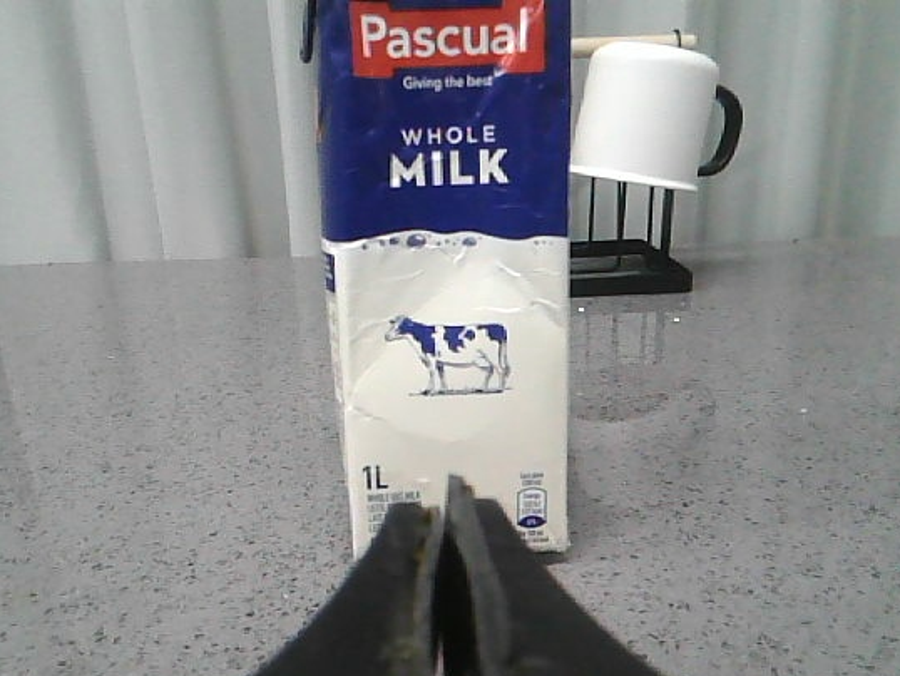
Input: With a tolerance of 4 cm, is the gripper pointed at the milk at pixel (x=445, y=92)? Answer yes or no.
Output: No.
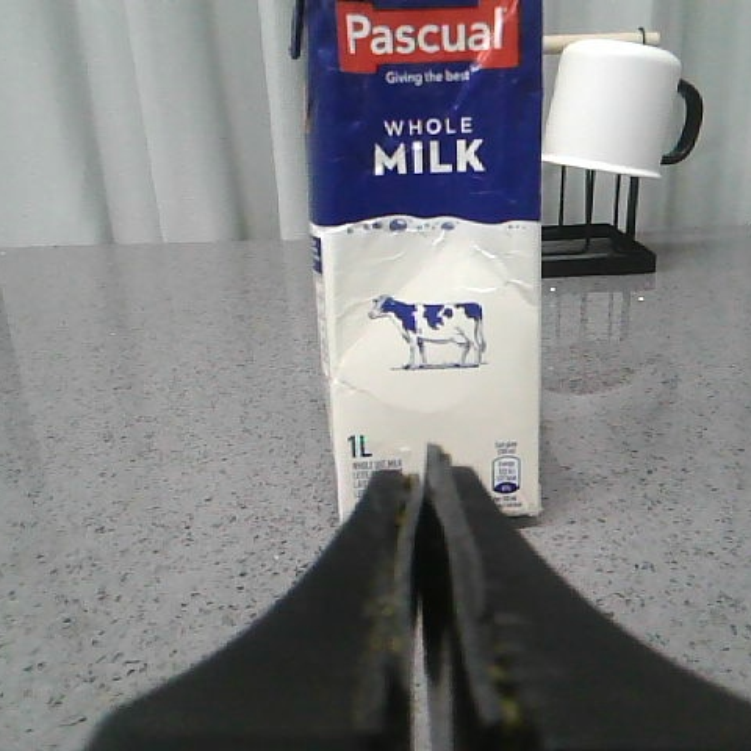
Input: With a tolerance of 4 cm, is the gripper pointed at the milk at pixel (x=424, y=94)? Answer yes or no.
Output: No.
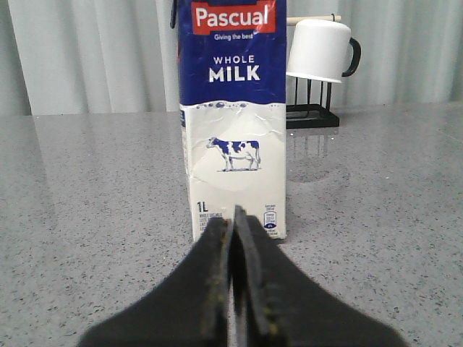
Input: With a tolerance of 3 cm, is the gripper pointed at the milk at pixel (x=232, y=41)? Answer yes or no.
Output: No.
